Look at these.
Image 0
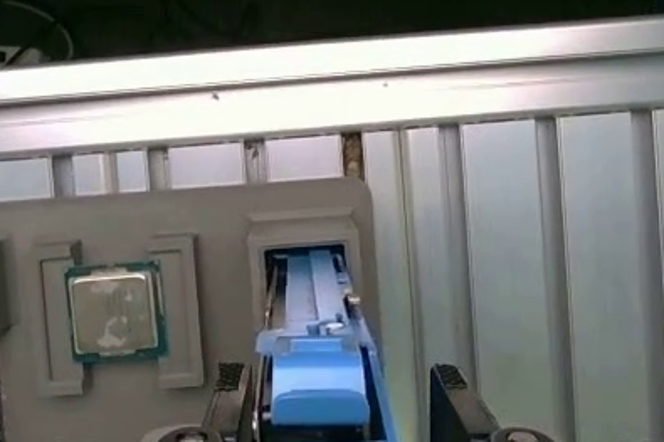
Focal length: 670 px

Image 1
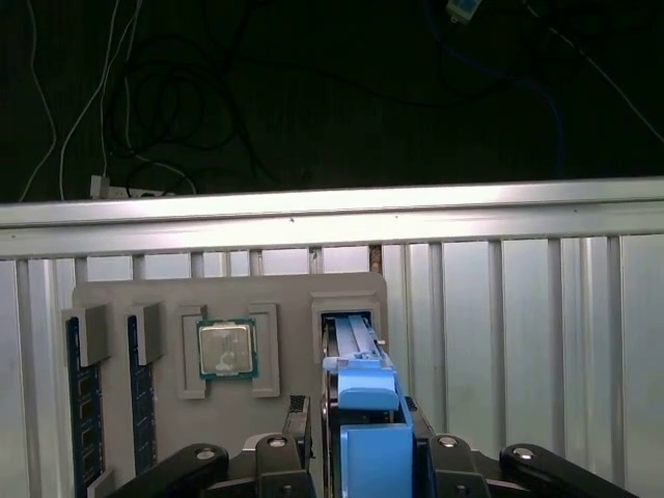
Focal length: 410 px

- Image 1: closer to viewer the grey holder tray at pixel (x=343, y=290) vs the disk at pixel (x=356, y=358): The disk.
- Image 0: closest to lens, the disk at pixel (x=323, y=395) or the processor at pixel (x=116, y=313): The disk.
